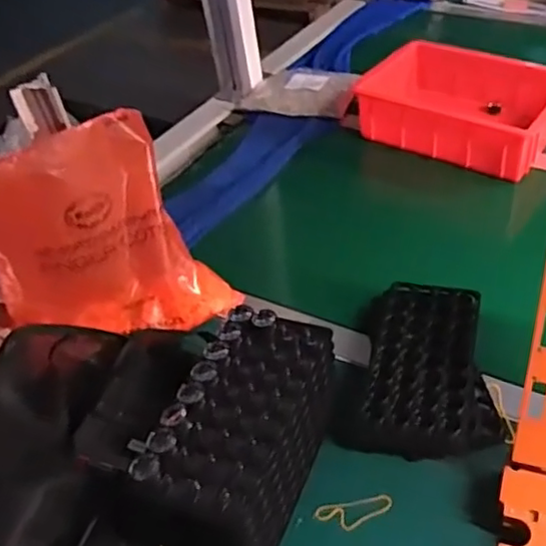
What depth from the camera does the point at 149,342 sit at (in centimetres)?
67.4

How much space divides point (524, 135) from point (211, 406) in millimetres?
561

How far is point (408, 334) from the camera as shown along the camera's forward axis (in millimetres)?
640

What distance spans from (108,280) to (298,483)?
0.319 metres

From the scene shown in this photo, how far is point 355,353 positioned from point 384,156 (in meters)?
0.421

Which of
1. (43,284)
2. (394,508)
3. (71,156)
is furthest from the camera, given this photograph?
(43,284)

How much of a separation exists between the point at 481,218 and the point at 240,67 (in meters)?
0.476

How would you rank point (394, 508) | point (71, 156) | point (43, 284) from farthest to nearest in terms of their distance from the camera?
1. point (43, 284)
2. point (71, 156)
3. point (394, 508)

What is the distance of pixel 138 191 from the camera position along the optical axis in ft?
2.164

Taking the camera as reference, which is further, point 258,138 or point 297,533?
point 258,138

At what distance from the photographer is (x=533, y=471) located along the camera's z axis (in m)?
0.507

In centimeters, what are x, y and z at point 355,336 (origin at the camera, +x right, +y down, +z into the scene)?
(9.3, 7.1, 70.2)

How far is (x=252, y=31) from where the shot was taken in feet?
3.471

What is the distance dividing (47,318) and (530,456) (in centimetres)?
51.4

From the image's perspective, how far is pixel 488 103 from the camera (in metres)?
0.990

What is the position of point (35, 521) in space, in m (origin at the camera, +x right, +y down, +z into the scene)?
(-0.194, 0.207, 0.553)

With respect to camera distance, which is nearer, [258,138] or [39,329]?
[39,329]

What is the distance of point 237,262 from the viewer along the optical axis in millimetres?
1207

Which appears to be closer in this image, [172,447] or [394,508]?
[172,447]

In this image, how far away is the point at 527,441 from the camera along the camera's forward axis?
508mm

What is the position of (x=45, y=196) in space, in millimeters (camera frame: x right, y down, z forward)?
(-210, -71, 638)

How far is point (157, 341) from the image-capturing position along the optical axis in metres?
0.680

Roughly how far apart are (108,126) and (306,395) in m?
0.320
